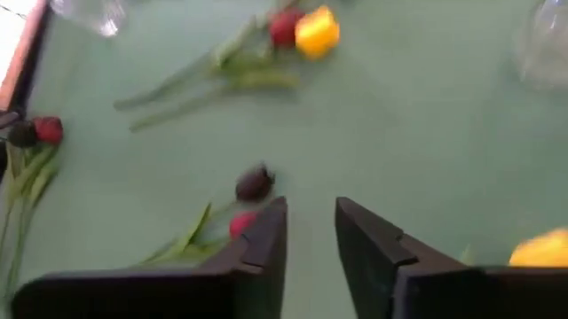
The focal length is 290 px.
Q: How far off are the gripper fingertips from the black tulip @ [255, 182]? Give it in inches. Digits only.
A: 7.8
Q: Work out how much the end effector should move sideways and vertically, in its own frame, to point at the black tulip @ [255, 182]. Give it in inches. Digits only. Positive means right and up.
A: -1.9, -2.9
